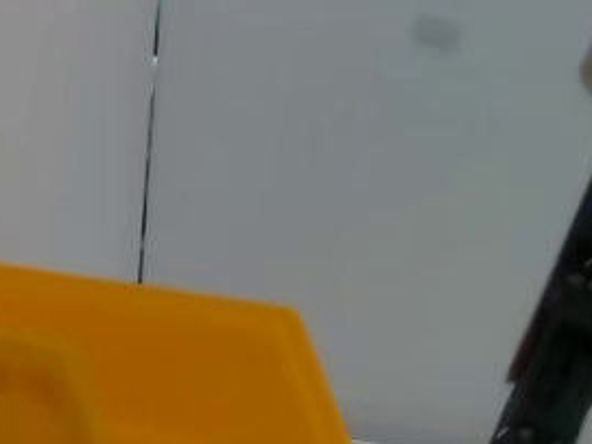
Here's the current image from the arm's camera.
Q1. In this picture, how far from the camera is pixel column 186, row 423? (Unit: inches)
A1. 21.9 in.

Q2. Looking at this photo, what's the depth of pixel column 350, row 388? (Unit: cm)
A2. 88.4 cm.

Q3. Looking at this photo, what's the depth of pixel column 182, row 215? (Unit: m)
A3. 0.917 m.

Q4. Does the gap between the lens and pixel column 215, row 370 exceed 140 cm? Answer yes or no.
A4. No.

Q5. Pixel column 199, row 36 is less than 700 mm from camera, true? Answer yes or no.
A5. No.

